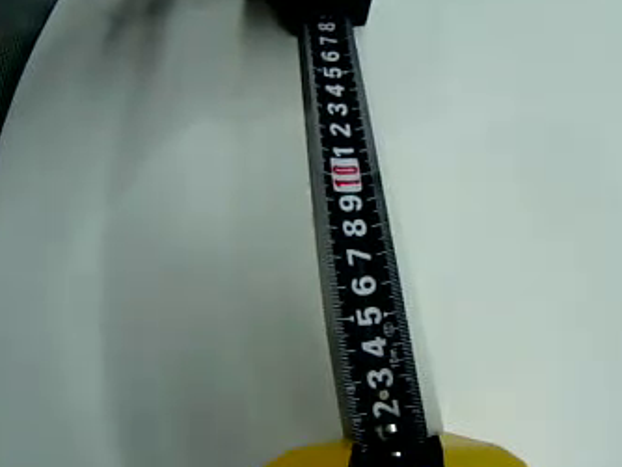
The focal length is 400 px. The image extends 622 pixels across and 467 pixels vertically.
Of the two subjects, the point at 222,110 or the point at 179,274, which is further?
the point at 222,110

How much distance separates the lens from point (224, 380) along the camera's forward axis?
0.442 feet

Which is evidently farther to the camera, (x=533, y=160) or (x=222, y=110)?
(x=222, y=110)

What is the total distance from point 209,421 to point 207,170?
3.90 inches

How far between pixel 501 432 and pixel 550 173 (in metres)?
0.10

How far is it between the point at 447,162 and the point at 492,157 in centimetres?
1.9

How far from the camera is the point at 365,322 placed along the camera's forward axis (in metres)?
0.11

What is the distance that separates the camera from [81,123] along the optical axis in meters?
0.19

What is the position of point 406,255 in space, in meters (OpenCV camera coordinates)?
(0.034, 0.008, 0.138)

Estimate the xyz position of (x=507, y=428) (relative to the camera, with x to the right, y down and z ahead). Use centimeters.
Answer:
(6.7, 6.9, 11.4)

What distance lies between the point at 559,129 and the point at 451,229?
72 millimetres

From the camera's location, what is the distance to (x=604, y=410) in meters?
0.11

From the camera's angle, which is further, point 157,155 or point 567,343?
point 157,155

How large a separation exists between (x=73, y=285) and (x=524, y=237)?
192 millimetres

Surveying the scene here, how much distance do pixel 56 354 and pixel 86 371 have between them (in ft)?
0.07

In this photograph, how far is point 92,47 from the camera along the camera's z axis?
0.21m

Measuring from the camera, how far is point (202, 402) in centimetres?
13.3

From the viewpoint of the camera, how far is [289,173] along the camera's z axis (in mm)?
155

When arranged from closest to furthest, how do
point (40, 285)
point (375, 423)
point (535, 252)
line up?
point (375, 423) < point (535, 252) < point (40, 285)

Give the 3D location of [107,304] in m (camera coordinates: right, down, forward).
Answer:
(-0.088, 0.028, 0.151)

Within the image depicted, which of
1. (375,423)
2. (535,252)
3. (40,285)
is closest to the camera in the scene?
(375,423)

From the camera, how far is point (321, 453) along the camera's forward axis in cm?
9.2

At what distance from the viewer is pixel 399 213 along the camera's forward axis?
0.14 metres
